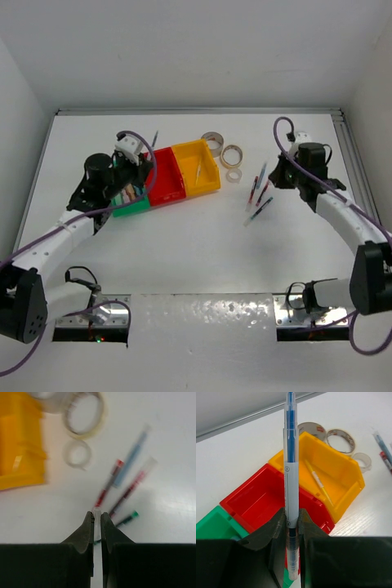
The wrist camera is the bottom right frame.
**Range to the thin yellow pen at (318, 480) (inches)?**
Approximately 15.5 inches

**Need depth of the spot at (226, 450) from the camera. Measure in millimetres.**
Approximately 446 millimetres

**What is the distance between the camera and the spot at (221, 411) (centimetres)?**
Approximately 50.4 centimetres

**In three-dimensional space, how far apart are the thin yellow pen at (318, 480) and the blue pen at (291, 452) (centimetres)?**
Approximately 29.3 centimetres

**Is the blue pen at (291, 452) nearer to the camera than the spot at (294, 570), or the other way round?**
The blue pen at (291, 452)

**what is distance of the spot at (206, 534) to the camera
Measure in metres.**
Approximately 0.298 metres

